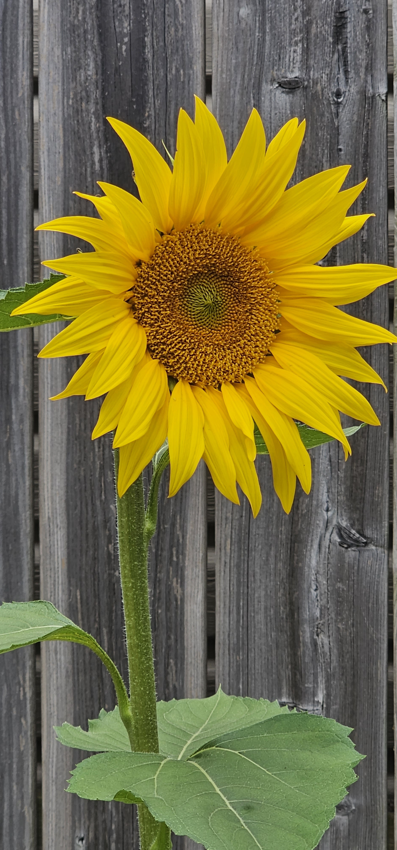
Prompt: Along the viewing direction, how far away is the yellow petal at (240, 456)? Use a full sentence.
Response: From the lens, the yellow petal at (240, 456) is about 57 centimetres away.

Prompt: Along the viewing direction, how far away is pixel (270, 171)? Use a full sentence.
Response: From the lens, pixel (270, 171) is about 57 centimetres away.

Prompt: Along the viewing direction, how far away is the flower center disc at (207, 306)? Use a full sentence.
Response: From the lens, the flower center disc at (207, 306) is about 60 centimetres away.

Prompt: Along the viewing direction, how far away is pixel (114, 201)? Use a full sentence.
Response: From the lens, pixel (114, 201) is about 51 centimetres away.

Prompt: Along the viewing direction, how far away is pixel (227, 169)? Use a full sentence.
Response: From the lens, pixel (227, 169) is about 56 centimetres away.

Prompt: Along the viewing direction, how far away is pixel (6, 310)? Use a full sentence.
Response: From the lens, pixel (6, 310) is about 53 centimetres away.

